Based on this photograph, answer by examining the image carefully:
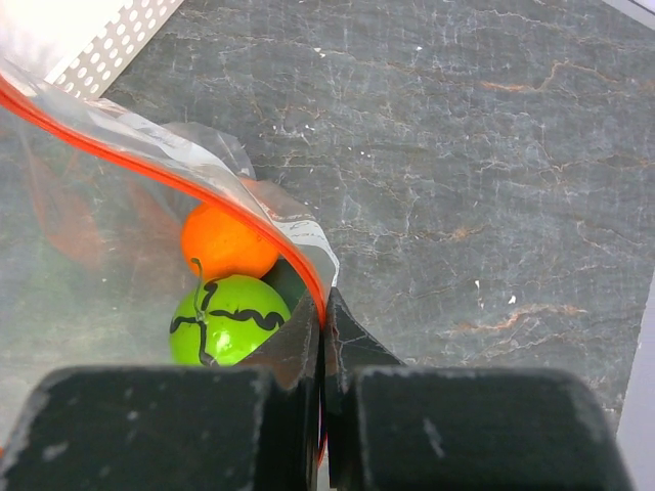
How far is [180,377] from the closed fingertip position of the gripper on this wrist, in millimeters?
116

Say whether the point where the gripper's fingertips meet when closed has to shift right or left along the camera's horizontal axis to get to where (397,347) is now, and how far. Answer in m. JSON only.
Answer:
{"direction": "right", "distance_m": 0.073}

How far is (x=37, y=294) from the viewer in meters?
0.329

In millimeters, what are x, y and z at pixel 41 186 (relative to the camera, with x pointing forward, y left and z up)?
(333, 241, 51)

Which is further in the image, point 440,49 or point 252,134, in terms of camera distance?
point 440,49

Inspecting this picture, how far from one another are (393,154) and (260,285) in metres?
0.216

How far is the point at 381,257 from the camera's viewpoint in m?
0.402

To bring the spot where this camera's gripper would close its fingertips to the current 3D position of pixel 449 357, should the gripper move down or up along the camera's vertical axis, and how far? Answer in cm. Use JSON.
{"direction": "down", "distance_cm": 9.9}

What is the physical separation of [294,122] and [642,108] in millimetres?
436

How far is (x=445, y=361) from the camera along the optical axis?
41.5 centimetres

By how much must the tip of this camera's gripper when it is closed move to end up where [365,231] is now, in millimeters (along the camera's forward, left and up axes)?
(249, -40, 32)

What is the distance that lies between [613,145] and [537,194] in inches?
5.01

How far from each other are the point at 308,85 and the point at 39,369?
1.137 ft

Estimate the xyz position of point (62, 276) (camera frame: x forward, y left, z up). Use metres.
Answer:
(0.334, 0.223, -0.025)

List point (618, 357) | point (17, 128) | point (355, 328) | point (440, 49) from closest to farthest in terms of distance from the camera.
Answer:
point (355, 328), point (17, 128), point (440, 49), point (618, 357)

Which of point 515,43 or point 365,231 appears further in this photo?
point 515,43

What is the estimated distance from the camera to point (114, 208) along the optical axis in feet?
1.133

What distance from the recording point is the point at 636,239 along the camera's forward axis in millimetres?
480

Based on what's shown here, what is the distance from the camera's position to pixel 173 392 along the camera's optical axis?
3.3cm

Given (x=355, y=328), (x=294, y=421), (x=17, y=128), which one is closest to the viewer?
(x=294, y=421)

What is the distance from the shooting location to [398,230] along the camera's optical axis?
0.407 m

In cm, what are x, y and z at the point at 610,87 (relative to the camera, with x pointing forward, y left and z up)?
(47.7, -34.2, 19.3)

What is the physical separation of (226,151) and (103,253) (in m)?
0.139

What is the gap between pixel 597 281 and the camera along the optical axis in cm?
46.4

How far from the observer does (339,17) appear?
39.9 cm

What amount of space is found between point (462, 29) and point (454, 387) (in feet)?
1.607

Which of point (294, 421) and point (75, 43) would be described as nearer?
point (294, 421)
